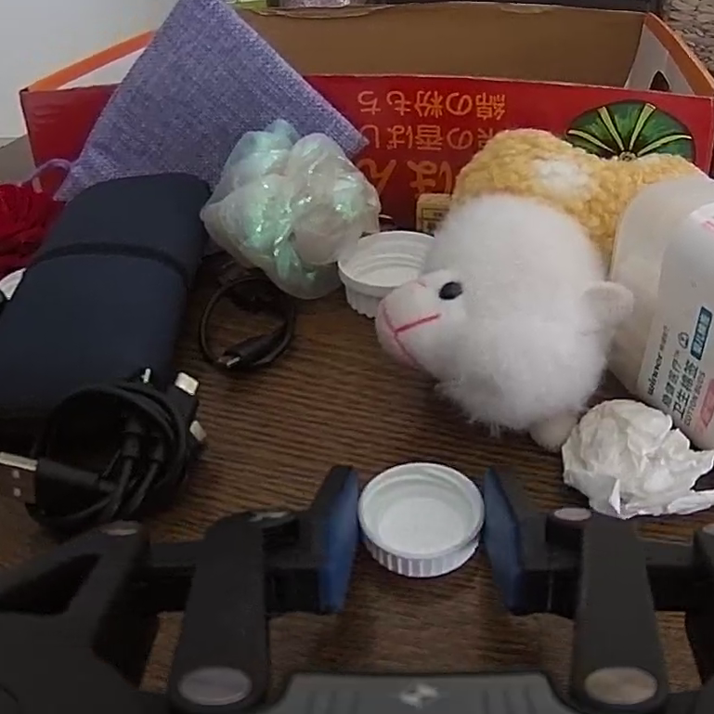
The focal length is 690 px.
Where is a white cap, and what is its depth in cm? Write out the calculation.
Position in the image: (421, 510)
Edge pixels: (421, 462), (421, 577)
Size in pixels = 577 - 462 = 115 px
Actual size ~ 2.5 cm
Depth = focal length * actual size / size in pixels = 690 * 2.5 / 115 = 15.0 cm
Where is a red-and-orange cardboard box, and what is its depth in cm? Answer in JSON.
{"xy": [427, 83], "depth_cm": 26.0}
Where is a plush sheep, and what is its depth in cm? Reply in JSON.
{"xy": [510, 313], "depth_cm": 17.6}
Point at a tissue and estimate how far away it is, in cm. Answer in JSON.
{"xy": [629, 460], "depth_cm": 15.9}
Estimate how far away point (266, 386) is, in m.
0.22
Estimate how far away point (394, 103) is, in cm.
26.7
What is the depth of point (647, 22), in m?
0.42
